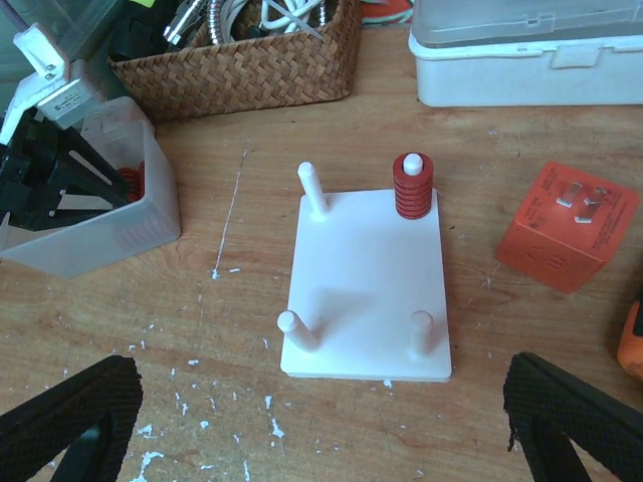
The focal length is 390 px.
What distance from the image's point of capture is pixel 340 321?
0.294 m

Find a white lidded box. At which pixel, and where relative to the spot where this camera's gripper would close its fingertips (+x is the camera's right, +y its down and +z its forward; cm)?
[522, 60], offset (17.4, -18.6, 23.5)

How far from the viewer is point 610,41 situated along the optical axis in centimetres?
30.3

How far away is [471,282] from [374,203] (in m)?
0.103

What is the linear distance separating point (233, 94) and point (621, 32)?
0.354m

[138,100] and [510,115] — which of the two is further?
[138,100]

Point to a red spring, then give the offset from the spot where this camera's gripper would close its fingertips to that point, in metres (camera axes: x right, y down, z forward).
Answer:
[413, 191], offset (0.070, -0.068, 0.195)

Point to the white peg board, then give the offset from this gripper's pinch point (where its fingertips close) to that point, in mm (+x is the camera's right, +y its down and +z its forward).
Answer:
(367,271), offset (38, -7, 214)

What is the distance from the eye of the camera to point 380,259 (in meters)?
0.313

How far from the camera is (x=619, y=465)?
2.37 inches

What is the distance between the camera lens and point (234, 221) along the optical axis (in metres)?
0.383

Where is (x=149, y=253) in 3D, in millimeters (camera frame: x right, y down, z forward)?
(-167, 14, 385)

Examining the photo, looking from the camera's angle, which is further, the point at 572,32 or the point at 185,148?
the point at 185,148

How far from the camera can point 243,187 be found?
0.404 m

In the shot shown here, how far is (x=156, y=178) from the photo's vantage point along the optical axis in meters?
0.360

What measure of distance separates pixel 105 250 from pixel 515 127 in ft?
1.327

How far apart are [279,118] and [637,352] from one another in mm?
377

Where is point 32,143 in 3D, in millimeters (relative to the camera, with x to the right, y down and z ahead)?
(-209, -70, 283)

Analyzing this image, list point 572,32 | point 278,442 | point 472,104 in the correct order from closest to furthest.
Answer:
point 278,442, point 572,32, point 472,104

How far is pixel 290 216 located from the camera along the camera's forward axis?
0.372 meters

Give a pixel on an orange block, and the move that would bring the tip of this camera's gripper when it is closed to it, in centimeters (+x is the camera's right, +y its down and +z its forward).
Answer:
(568, 226), offset (15.9, -4.1, 15.1)
